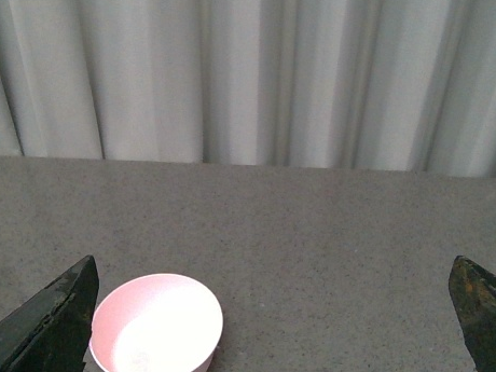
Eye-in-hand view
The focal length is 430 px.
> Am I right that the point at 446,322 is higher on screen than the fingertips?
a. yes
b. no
b.
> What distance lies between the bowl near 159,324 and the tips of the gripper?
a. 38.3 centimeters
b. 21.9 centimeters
a.
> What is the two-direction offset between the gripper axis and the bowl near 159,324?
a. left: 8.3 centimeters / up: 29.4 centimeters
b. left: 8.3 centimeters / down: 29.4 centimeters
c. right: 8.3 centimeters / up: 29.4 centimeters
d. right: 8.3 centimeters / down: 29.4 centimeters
b.
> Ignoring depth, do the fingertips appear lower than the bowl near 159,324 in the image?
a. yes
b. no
b.
